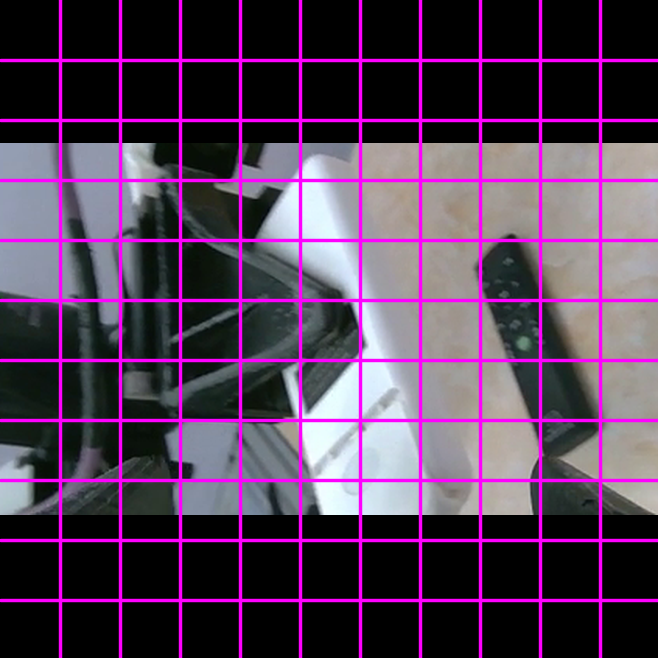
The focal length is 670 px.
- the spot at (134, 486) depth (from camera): 12.5 centimeters
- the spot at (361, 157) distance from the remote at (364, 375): 51.2 centimeters
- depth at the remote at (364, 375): 19.2 centimeters
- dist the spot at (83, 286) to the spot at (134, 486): 18.0 centimeters
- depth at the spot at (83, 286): 28.7 centimeters
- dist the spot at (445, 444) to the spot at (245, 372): 7.9 centimeters
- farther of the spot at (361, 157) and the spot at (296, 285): the spot at (361, 157)
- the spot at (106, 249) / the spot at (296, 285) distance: 51.4 centimeters
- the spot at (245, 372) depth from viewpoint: 22.3 centimeters
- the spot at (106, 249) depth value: 67.8 centimeters
